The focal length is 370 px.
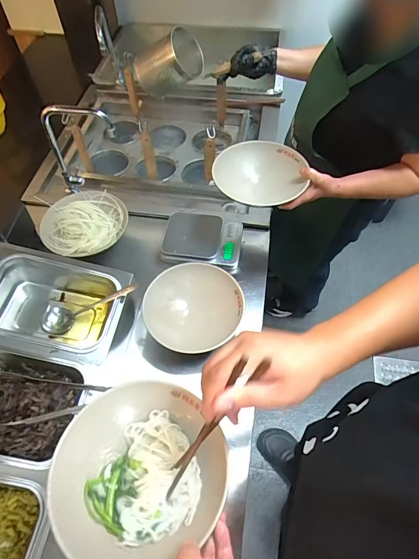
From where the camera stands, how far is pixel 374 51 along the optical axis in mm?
876

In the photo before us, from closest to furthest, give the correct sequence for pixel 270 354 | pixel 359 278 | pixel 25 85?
pixel 270 354 < pixel 25 85 < pixel 359 278

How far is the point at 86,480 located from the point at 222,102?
4.001 feet

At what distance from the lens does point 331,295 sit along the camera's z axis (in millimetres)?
1924

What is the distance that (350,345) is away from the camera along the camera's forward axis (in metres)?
0.398

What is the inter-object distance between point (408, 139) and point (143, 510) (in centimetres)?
83.9

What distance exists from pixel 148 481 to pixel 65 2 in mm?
1588

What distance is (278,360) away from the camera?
0.348 meters

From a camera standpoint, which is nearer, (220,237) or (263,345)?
(263,345)

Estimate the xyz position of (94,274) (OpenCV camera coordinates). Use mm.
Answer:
(-231, -10, 739)

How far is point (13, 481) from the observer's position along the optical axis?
539mm

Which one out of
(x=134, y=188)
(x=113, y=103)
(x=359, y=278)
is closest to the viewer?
(x=134, y=188)

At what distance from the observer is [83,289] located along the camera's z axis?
0.774 metres

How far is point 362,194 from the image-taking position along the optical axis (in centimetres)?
83.6

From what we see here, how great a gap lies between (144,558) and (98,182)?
90.4 cm

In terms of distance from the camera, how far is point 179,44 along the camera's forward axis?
3.157 ft

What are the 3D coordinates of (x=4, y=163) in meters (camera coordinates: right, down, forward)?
(-0.649, -0.368, 1.166)

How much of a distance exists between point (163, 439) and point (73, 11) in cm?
154.9

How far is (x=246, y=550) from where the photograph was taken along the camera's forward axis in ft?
4.091

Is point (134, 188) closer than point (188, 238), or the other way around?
point (188, 238)

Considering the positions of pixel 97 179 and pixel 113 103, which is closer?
pixel 97 179

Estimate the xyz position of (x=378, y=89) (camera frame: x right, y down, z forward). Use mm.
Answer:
(327, -369, 714)

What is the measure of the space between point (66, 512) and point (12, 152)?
45.02 inches
